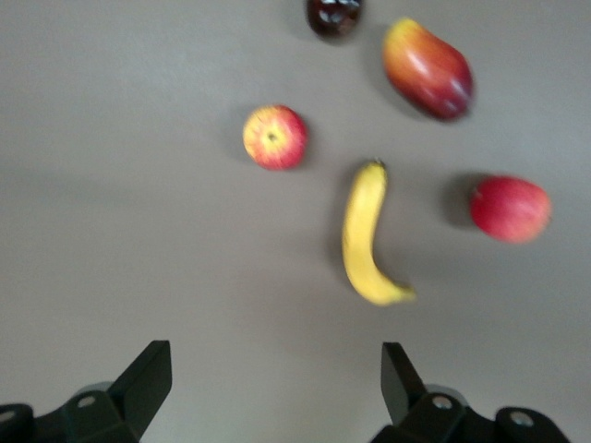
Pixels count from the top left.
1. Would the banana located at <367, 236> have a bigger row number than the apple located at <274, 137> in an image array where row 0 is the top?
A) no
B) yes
B) yes
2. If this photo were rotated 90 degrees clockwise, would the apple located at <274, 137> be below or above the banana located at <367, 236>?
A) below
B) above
B) above
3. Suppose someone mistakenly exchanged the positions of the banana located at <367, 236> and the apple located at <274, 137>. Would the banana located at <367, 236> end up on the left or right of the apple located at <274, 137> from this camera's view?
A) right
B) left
B) left
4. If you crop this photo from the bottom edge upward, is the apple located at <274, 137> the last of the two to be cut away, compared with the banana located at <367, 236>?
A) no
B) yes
B) yes
